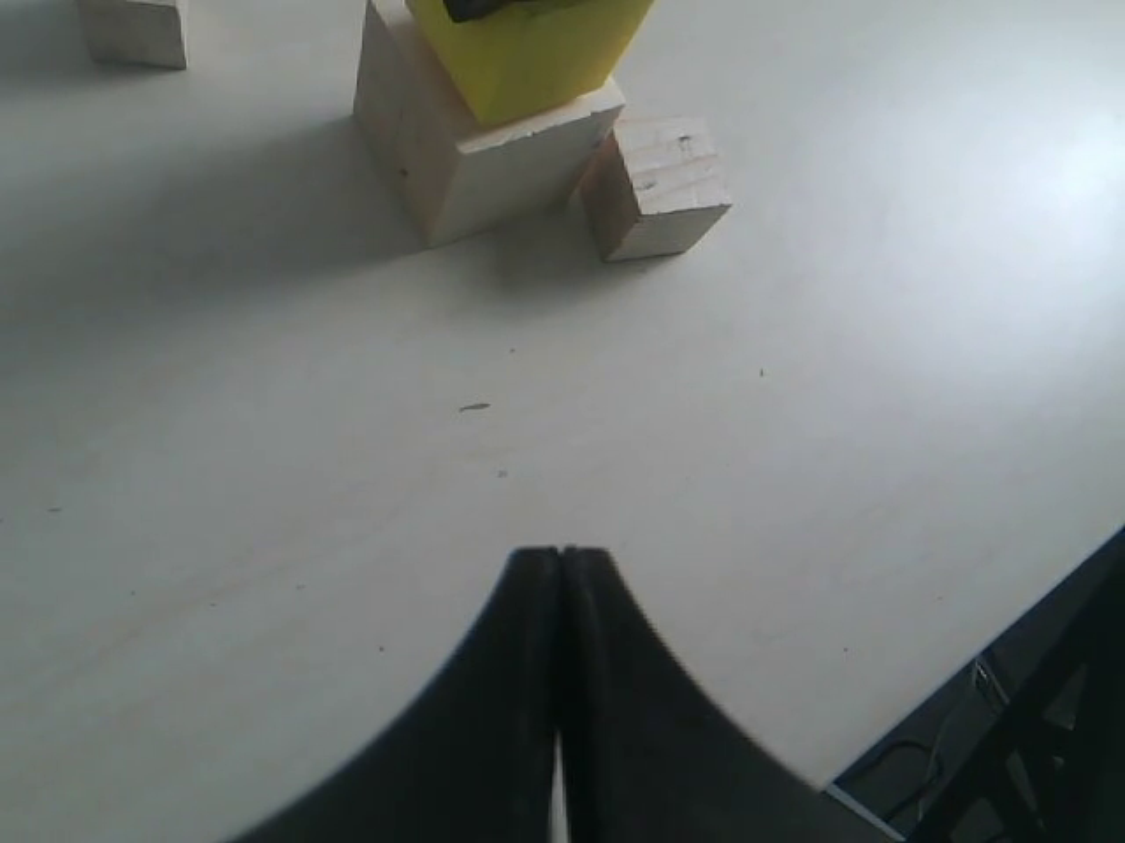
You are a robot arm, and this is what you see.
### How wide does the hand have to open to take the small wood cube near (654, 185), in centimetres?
6.7 centimetres, roughly.

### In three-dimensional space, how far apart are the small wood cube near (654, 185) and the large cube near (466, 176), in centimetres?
Somewhere around 9.1 centimetres.

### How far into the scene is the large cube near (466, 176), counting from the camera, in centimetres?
The large cube near (466, 176) sits about 34.9 centimetres away.

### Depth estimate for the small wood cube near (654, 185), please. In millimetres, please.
391 millimetres, roughly.

